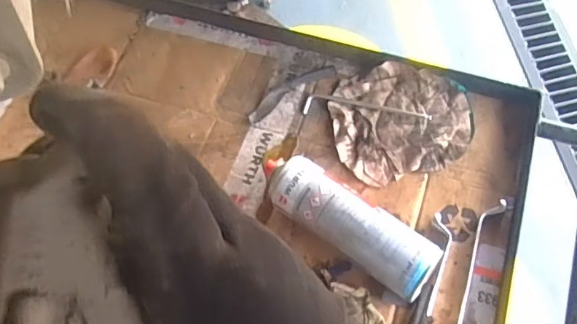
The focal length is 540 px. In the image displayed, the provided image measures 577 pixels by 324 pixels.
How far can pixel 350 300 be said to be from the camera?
57.3cm

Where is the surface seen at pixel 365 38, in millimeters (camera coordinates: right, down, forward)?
(249, -393, 1695)

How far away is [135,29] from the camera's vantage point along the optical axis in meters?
0.77

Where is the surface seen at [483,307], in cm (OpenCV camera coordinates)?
(21.3, 15.9, 56.3)

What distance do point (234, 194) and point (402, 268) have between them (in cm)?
22.9

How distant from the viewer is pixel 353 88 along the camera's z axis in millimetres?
689

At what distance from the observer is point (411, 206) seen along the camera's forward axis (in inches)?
24.59

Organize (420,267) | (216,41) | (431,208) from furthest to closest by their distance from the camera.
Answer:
(216,41) > (431,208) > (420,267)

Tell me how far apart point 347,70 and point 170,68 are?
23.4 cm

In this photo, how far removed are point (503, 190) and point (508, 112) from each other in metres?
0.10

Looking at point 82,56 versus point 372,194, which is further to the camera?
point 82,56

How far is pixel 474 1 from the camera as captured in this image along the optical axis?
1648mm

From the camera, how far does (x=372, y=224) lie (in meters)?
0.55

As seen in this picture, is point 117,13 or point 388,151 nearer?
point 388,151

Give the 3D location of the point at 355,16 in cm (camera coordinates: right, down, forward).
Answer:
(22.2, -47.6, 174.2)

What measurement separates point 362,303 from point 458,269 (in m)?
0.12

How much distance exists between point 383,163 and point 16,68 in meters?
0.39

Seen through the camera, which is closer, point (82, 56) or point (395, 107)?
point (395, 107)

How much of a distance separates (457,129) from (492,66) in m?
1.03

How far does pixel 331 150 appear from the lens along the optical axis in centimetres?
66.4

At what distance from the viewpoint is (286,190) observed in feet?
1.93

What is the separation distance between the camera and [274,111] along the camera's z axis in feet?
2.30

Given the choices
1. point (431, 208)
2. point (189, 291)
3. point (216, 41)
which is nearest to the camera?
point (189, 291)
